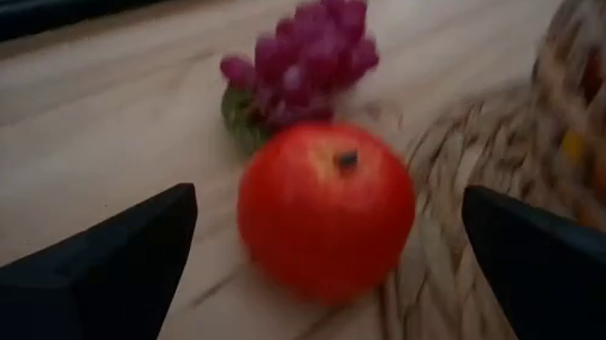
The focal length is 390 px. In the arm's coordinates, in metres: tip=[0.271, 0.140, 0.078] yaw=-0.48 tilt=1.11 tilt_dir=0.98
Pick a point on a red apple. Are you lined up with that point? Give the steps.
Red apple: at (327, 195)
Going straight down, the gripper lands at: (303, 277)
Gap right in the image ~ 0.004 m
Gap up in the image ~ 0.020 m
Image right, in the arm's axes = (cos(yaw), sin(yaw)) = (cos(-0.48), sin(-0.48)) = (0.887, -0.462)
Image up, in the arm's axes = (-sin(yaw), cos(yaw)) = (0.462, 0.887)
Move = gap right * image right + gap up * image up = 0.004 * (0.887, -0.462) + 0.020 * (0.462, 0.887) = (0.013, 0.016) m
Target = tip + move = (0.271, 0.140) + (0.013, 0.016) = (0.284, 0.156) m
Distance to move = sqrt(0.013**2 + 0.016**2) = 0.021 m
Lined up (within 0.02 m)? 0.021 >= 0.02, so no
